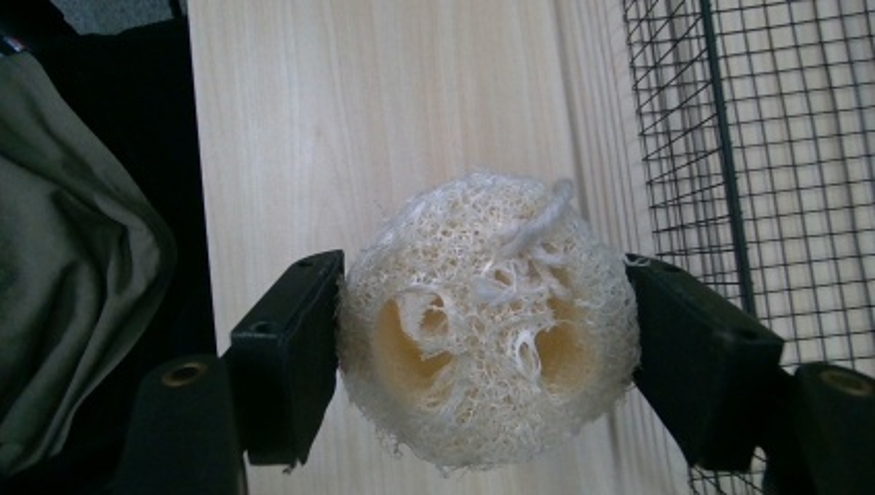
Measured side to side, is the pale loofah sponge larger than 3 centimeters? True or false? True
